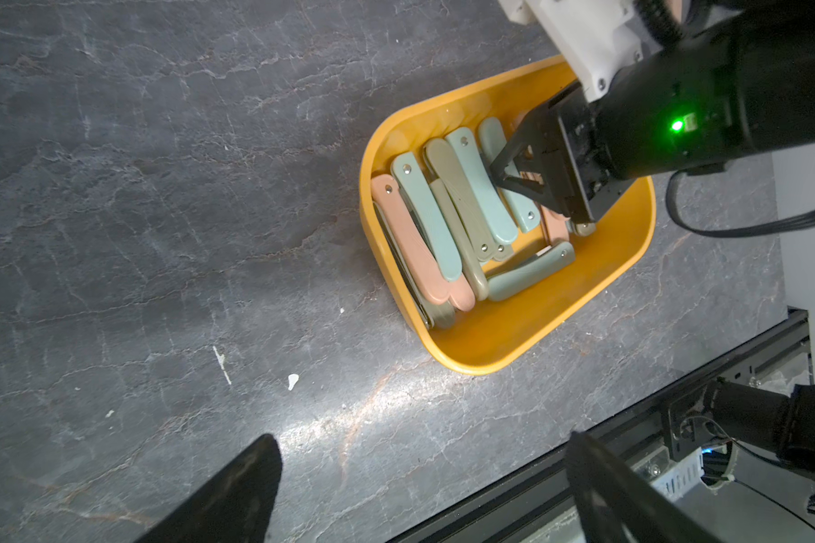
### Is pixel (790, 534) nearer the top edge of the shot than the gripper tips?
no

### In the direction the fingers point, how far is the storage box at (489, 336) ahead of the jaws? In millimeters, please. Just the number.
120

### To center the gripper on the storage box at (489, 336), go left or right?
right

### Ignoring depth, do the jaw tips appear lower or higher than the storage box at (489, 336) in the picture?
lower

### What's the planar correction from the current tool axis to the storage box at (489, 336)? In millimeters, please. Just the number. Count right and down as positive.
(51, 52)

